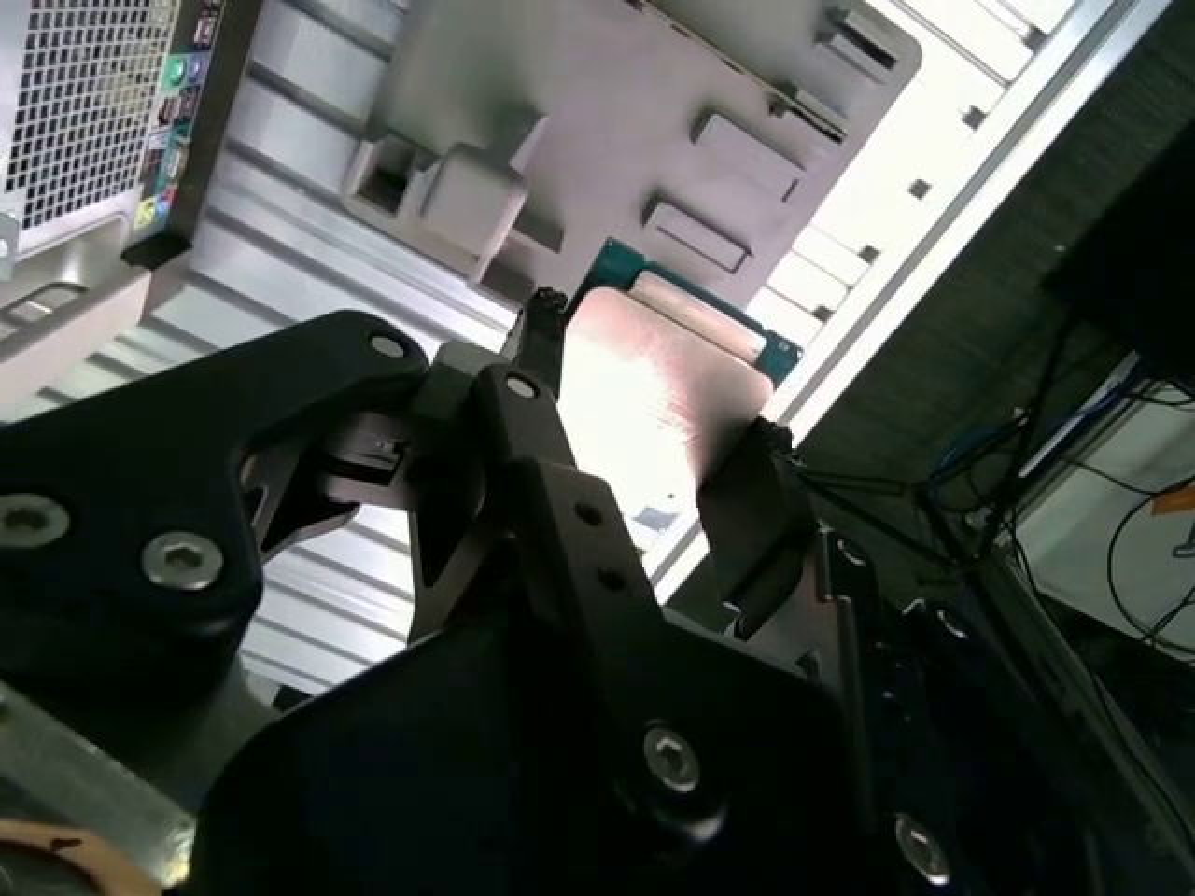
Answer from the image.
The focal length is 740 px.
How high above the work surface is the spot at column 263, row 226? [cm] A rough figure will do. about 0 centimetres
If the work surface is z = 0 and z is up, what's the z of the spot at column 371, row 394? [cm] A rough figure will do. about 31 centimetres
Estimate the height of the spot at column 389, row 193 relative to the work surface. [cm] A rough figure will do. about 3 centimetres
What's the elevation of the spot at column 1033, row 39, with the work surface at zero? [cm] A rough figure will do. about 0 centimetres
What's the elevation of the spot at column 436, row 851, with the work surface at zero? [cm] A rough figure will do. about 37 centimetres
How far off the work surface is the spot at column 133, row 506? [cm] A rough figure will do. about 34 centimetres
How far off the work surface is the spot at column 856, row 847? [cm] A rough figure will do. about 36 centimetres
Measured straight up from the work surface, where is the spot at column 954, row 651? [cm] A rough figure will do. about 32 centimetres
